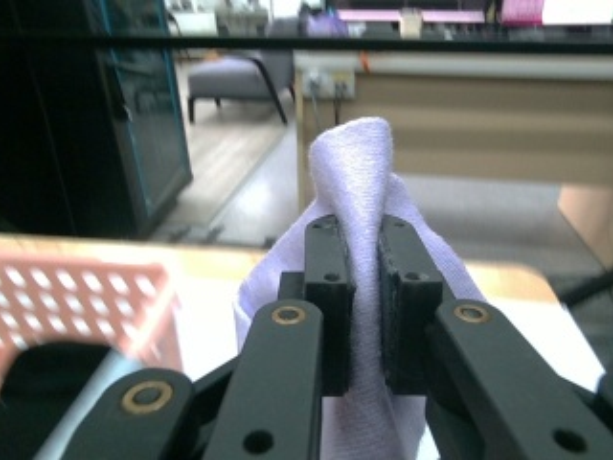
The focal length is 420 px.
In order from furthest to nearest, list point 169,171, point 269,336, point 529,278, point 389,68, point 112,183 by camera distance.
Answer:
point 169,171, point 112,183, point 389,68, point 529,278, point 269,336

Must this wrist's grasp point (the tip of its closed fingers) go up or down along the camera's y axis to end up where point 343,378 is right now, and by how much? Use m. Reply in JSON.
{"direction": "down", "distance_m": 0.023}

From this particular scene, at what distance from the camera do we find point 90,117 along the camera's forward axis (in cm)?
132.7

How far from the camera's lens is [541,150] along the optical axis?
1.335 metres

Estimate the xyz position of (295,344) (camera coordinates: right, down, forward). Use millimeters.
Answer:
(-2, 18, 65)

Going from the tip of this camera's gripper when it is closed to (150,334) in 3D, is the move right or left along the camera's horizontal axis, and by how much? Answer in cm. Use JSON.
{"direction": "left", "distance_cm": 7.8}

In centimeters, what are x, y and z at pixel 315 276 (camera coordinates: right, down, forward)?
(0.2, 0.9, 8.1)

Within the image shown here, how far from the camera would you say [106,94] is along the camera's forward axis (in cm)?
132.2

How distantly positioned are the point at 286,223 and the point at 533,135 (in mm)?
1012

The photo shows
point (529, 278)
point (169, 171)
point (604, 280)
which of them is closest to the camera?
point (529, 278)

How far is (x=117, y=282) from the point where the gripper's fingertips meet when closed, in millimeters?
164

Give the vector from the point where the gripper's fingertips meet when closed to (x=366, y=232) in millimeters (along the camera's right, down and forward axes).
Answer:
(1, -6, -13)

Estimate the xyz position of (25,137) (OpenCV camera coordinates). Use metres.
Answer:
(-0.828, -0.275, 1.256)

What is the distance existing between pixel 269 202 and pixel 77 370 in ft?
5.851

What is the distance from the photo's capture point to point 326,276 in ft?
0.269

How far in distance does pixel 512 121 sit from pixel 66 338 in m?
1.382

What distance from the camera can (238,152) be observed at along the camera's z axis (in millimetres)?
2658

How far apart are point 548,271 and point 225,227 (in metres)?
1.285

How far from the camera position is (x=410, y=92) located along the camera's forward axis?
129.0 centimetres

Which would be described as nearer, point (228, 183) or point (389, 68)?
point (389, 68)

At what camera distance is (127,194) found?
1.484 metres

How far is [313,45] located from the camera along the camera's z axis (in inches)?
38.59

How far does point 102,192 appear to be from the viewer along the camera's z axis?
56.91 inches

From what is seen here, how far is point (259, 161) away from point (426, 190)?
100.6 centimetres

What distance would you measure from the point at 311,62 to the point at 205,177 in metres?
1.177
